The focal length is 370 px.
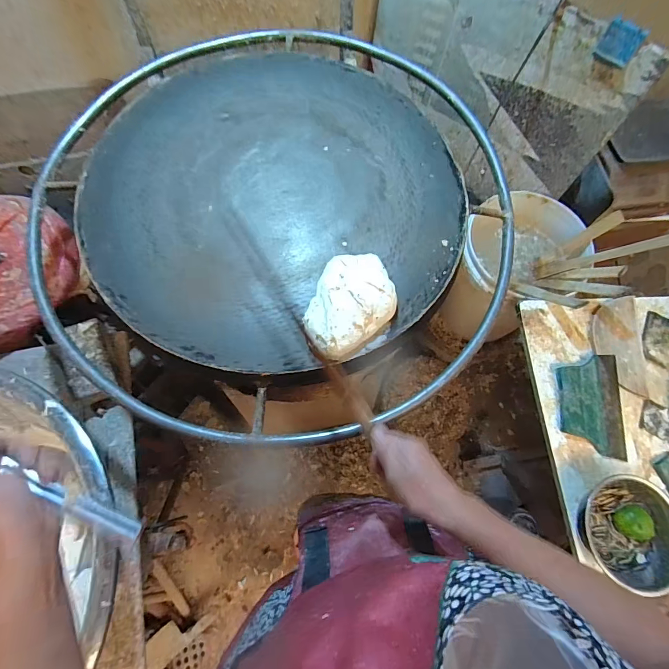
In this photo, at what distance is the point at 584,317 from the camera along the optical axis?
0.750m

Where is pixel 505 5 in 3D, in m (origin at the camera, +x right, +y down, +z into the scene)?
(0.342, -0.657, 0.743)

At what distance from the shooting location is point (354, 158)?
0.667 m

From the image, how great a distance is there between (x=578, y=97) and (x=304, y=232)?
0.670m

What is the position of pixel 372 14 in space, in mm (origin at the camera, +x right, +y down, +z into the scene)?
(92, -759, 893)

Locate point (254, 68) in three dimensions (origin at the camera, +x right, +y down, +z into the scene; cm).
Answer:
(-15.4, -51.4, 73.3)

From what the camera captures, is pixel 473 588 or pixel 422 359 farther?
pixel 422 359

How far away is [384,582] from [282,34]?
0.977 metres

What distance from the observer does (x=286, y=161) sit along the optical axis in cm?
65.7

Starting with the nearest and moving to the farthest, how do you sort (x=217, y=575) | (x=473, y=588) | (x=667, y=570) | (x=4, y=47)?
(x=473, y=588) → (x=667, y=570) → (x=4, y=47) → (x=217, y=575)

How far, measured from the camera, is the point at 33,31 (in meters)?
0.798

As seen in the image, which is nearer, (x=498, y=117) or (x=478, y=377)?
(x=498, y=117)

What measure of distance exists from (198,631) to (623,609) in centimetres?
117.9

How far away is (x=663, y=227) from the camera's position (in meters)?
1.118

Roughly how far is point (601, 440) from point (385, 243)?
21.06 inches

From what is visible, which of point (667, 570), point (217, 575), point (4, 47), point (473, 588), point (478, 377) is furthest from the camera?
point (478, 377)

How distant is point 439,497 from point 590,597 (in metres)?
0.151

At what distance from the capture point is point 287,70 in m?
0.735

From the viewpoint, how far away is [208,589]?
1174 millimetres

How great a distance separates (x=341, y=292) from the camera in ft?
1.744

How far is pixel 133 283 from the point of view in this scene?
22.69 inches

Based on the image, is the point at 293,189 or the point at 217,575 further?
the point at 217,575

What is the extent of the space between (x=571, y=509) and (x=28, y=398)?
87.1 cm
